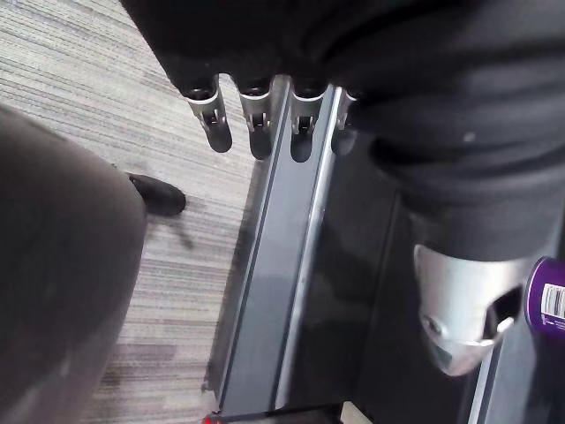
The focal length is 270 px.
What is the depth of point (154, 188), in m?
0.49
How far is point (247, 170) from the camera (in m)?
0.61
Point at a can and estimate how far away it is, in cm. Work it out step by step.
Location: (544, 302)
Endpoints: (544, 257), (544, 332)
Size in the image = 332 - 257 = 75 px
Real size ≈ 6.4 cm
Depth = focal length × real size / size in the image = 270 × 6.4 / 75 = 23.0 cm
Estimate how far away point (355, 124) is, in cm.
7.2
